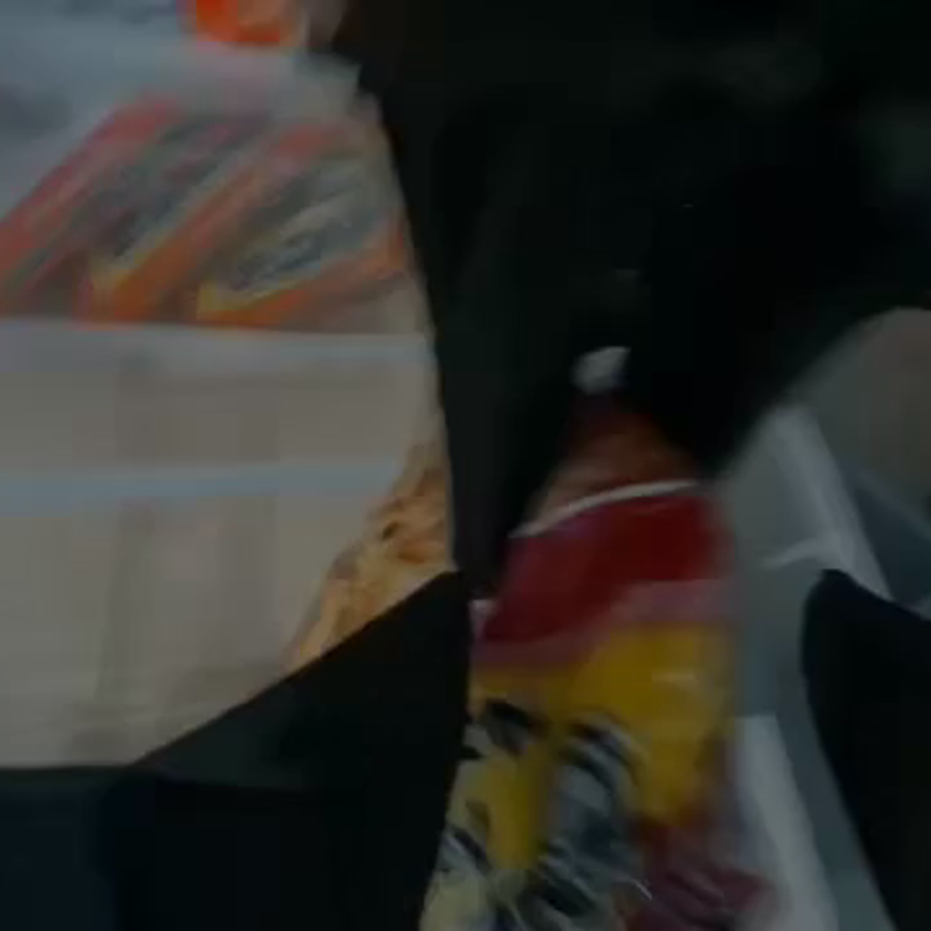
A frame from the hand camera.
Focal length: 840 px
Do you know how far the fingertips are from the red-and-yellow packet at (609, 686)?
about 1.1 centimeters
